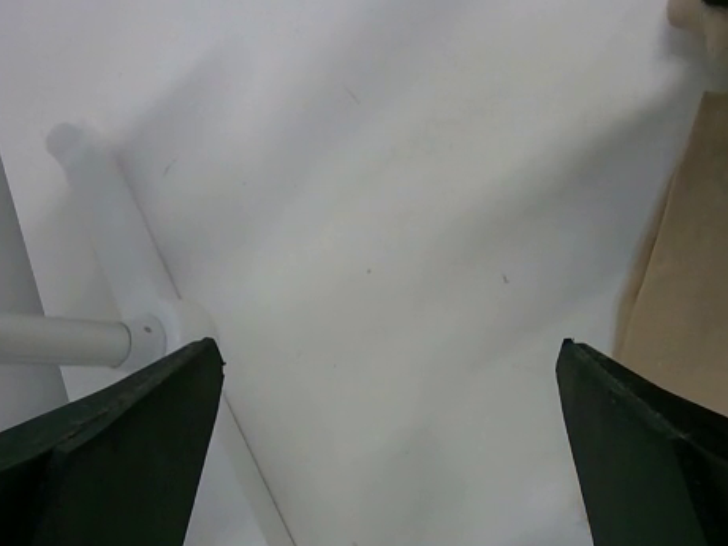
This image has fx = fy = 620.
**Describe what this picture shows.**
Two dark gripper fingers reach over a pale, slightly marked surface, with white tubular parts on the left and a flat brown object at the right edge.

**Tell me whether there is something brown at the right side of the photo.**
Yes, there is.

**Estimate the true distance between the point at (629, 51) and the point at (606, 515). Answer in centimetres. A rough figure will do.**
20 centimeters.

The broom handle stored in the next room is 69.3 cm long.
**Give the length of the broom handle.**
The broom handle is 69.3 cm long.

**The point at (48, 138) farther than the point at (629, 51) by? Answer in centimetres. A rough figure will do.**
19 centimeters.

**Guess how far the point located at (117, 235) is from the lens. Answer in centimetres. A rough figure will do.**
40 centimeters.

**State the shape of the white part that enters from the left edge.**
Cylindrical, like a rod.

